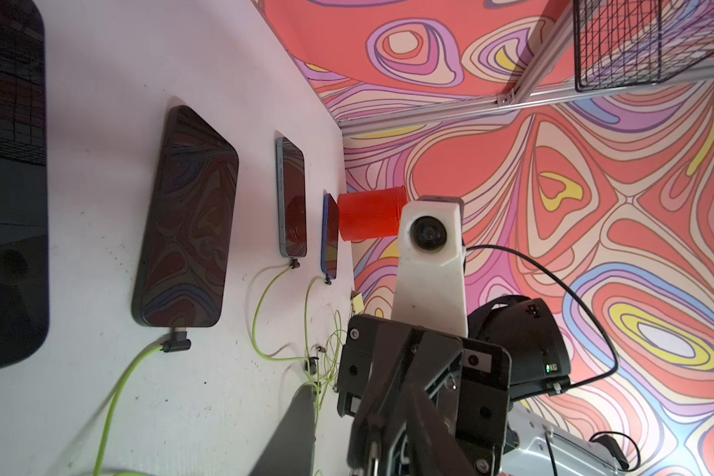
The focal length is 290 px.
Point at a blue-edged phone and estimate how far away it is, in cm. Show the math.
Location: (330, 205)
Opposite edges: (328, 281), (331, 195)
Size in the image = sqrt((331 - 328)^2 + (281 - 195)^2) = 86 px
Actual size ≈ 15.9 cm
Depth = focal length * actual size / size in the image = 290 * 15.9 / 86 = 53.6 cm
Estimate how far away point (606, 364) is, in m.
0.687
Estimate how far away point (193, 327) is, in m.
0.210
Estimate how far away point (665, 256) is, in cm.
66.6
